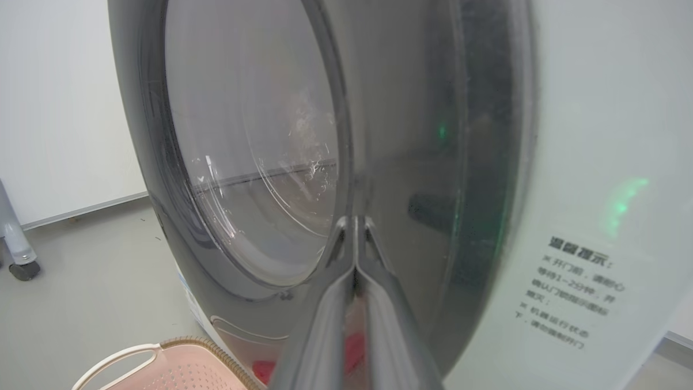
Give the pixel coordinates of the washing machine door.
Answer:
[471,165]

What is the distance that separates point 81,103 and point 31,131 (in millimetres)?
150

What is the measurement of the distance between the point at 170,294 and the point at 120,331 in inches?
5.11

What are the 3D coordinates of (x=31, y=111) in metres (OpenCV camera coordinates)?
(-0.857, -0.230, 0.738)

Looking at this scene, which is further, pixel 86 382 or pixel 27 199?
pixel 27 199

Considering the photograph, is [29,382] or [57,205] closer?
[29,382]

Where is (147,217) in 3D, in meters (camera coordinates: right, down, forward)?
(-0.746, 0.083, 1.036)

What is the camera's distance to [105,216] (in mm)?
1024

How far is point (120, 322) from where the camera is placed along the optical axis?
56.5 cm

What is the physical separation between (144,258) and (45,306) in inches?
9.27

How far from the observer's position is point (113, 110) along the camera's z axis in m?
0.894

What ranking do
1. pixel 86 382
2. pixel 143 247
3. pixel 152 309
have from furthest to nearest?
pixel 143 247, pixel 152 309, pixel 86 382

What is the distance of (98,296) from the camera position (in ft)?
2.079

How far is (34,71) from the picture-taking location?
735 mm

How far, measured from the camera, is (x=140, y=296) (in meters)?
0.643

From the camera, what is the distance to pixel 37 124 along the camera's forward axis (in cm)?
75.1

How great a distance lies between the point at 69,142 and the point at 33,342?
586mm

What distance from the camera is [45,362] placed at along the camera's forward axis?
1.494 ft
